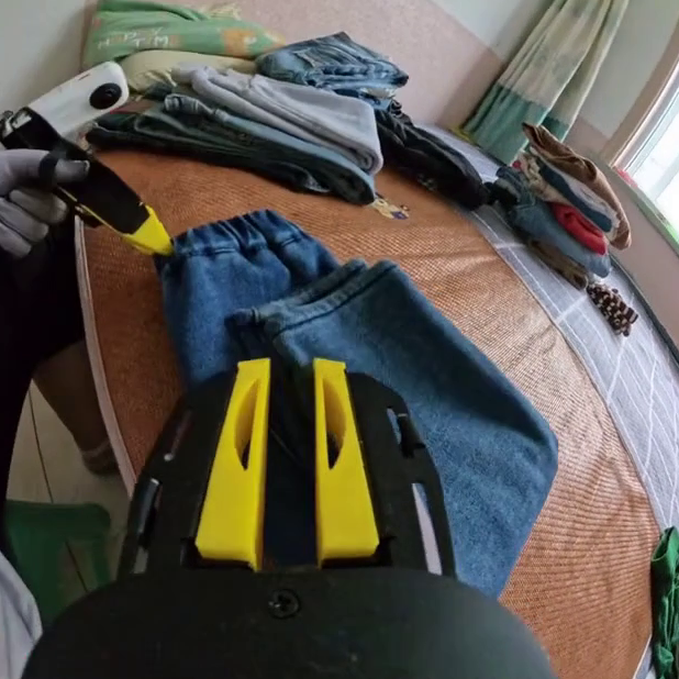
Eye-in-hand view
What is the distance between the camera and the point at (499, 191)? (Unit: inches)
49.4 inches.
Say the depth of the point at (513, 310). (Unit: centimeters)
72.5 centimeters.
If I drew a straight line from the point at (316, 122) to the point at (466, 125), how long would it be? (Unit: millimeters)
2596 millimeters.
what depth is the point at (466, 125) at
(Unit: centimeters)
237.6 centimeters.
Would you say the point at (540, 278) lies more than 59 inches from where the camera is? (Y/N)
N.
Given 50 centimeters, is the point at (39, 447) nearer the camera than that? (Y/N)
N.
